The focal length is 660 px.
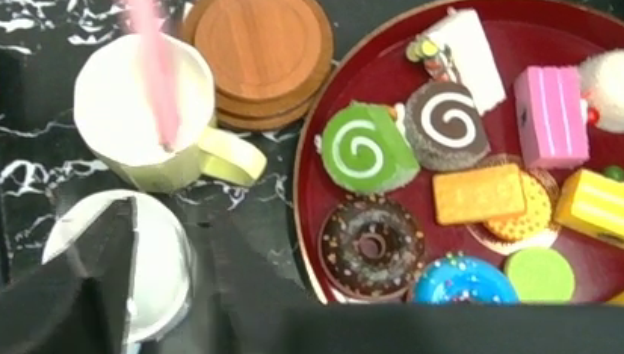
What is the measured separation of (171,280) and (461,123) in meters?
0.220

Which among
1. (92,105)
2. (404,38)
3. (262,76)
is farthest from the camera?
(404,38)

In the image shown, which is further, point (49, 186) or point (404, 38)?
point (404, 38)

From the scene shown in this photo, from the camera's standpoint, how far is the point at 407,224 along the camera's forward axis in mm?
445

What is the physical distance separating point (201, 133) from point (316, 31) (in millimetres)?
137

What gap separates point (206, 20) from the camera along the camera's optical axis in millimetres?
457

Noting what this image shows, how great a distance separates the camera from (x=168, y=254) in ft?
1.238

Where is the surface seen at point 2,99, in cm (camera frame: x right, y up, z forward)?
(-24.0, 6.0, 47.5)

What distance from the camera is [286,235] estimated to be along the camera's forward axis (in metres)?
0.469

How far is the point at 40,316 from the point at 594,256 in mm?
456

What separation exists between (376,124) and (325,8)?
0.420 feet

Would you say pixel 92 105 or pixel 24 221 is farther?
pixel 24 221

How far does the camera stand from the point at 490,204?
45.8cm

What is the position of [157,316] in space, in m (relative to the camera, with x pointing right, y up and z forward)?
(-0.087, -0.079, 0.365)

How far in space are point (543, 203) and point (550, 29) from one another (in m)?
0.137

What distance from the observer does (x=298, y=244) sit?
46.6 cm

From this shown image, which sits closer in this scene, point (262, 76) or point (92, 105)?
point (92, 105)

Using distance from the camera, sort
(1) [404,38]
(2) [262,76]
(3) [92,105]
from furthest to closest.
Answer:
(1) [404,38] → (2) [262,76] → (3) [92,105]

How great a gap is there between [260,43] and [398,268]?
0.579ft

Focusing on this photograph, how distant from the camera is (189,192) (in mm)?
469

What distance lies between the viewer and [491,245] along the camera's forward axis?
475 mm

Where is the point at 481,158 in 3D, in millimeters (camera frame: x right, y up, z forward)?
(110, 13, 462)

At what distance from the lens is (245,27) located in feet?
1.503
